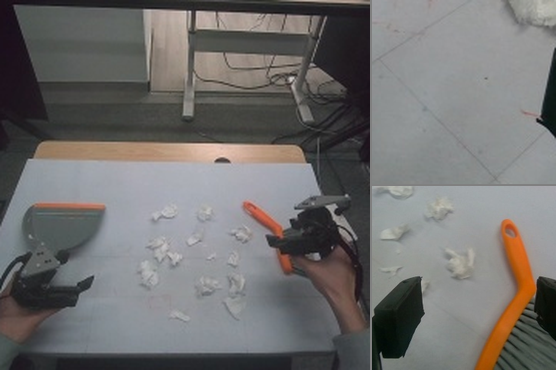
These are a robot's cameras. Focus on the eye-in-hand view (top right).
1. Estimate the camera's range to point <525, 39>. Answer in millimeters.
210 mm.
2. How far away from the viewer does point <501, 169> sit (millimeters)?
Around 164 mm.
3. Tell me the distance from the camera to point <380, 18>. Answer in millimeters.
Roughly 204 mm from the viewpoint.
4. Guess how far point <538, 150> is from the lens. Answer in millimeters.
Estimated at 172 mm.
5. how far past point <395, 71> is point <546, 29>, depth-wise
Answer in millimeters.
32 mm more distance.
6. Estimate how far point <522, 109> lies from point <546, 29> in the physical scene. Answer in millimeters.
It's about 63 mm.
